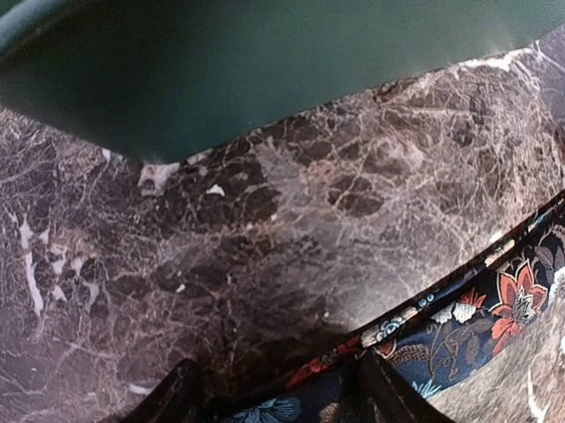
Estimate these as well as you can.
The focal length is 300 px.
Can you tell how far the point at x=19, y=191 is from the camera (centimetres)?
9.7 centimetres

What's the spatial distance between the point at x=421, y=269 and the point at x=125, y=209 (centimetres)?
10.9 centimetres

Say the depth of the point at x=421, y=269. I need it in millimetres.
101 millimetres

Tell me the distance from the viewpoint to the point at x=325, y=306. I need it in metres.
0.099 metres

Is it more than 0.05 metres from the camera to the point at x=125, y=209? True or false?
True

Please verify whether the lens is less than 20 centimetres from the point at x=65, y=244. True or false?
True

